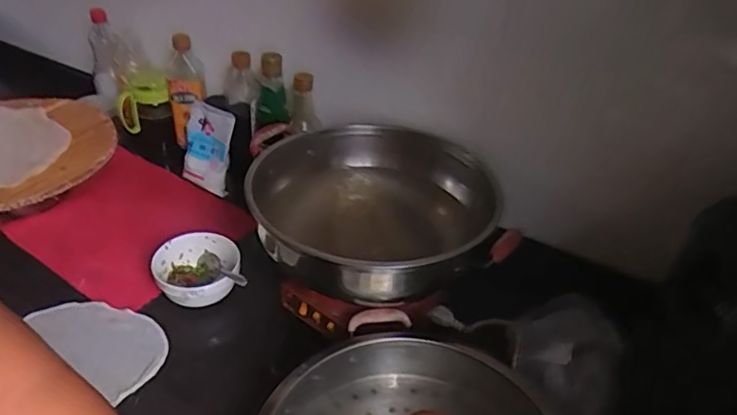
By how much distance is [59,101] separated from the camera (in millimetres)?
940

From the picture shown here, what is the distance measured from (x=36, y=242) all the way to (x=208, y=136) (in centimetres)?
31.2

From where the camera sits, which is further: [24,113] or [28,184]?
[24,113]

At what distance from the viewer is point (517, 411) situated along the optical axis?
25.86 inches

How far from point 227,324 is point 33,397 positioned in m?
0.53

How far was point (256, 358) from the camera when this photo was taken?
0.83 meters

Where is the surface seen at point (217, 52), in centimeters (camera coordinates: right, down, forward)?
(-24.5, -25.0, 88.8)

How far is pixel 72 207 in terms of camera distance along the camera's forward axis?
923 mm

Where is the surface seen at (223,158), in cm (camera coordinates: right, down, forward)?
(-25.1, -8.5, 94.8)

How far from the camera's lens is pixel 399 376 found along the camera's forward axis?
709 millimetres

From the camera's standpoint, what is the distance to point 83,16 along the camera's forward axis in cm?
105.4

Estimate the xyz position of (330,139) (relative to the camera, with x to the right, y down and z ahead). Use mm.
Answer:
(-56, -100, 811)

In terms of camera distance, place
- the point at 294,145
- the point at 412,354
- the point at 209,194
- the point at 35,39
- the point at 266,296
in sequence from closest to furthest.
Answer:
the point at 412,354 < the point at 294,145 < the point at 266,296 < the point at 209,194 < the point at 35,39

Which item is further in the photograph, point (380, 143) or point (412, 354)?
point (380, 143)

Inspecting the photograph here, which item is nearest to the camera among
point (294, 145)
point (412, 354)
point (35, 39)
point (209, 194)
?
point (412, 354)

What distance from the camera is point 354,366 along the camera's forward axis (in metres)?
0.69

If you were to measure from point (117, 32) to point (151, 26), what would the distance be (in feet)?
0.23

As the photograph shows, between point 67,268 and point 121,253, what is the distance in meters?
0.09

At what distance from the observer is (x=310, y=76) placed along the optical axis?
79.6 centimetres

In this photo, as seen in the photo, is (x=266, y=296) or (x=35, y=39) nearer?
(x=266, y=296)

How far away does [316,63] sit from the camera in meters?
0.77

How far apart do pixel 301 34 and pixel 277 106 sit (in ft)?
0.45

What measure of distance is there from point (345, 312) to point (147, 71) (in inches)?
22.56
